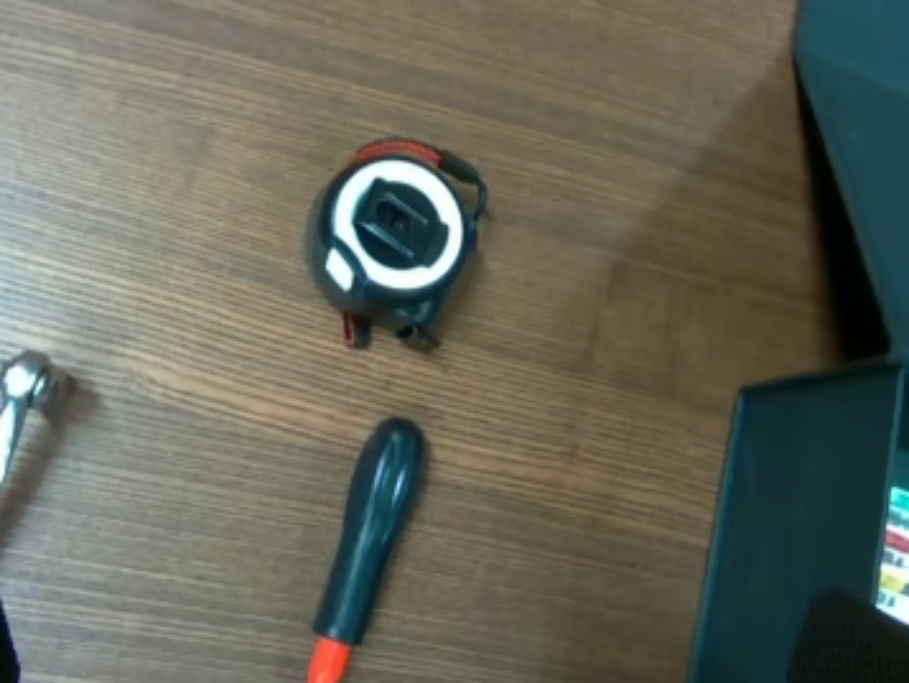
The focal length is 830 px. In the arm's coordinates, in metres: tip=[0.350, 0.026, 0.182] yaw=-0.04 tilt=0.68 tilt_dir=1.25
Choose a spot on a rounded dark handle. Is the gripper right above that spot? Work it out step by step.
Rounded dark handle: at (388, 475)
Where the gripper would land: (278, 541)
Error right in the picture: about 0.035 m
Error up in the picture: about 0.022 m
Picture right, in the arm's axes = (cos(yaw), sin(yaw)) = (cos(-0.04), sin(-0.04)) = (0.999, -0.040)
Picture up, in the arm's axes = (-sin(yaw), cos(yaw)) = (0.040, 0.999)
Move = error right * picture right + error up * picture up = 0.035 * (0.999, -0.040) + 0.022 * (0.040, 0.999) = (0.036, 0.021) m
Target = tip + move = (0.350, 0.026) + (0.036, 0.021) = (0.386, 0.047) m
Length of the move = sqrt(0.036^2 + 0.021^2) = 0.042 m
Lined up (within 0.02 m)? 0.042 >= 0.02, so no
